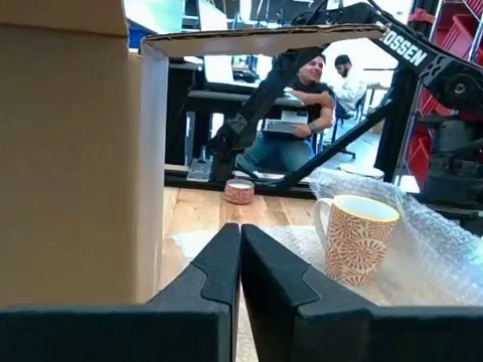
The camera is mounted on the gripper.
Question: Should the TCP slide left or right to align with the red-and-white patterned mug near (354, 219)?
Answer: right

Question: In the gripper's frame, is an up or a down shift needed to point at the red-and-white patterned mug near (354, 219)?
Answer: down

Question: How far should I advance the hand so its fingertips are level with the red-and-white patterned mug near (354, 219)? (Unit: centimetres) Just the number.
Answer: 26.8

